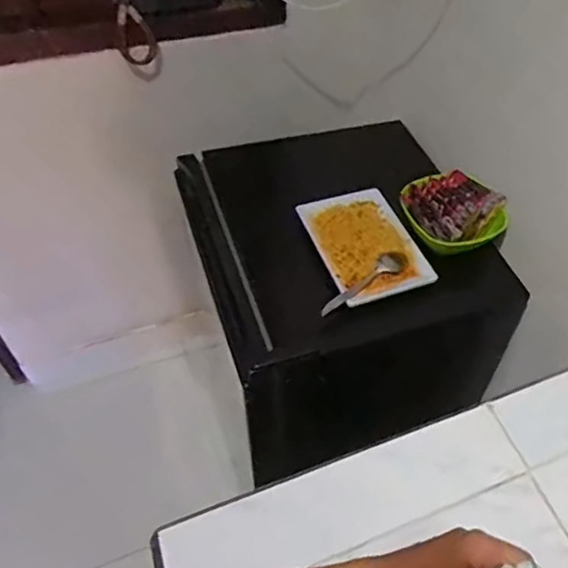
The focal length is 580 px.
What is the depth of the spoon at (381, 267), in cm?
83.8
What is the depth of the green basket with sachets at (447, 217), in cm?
90.9
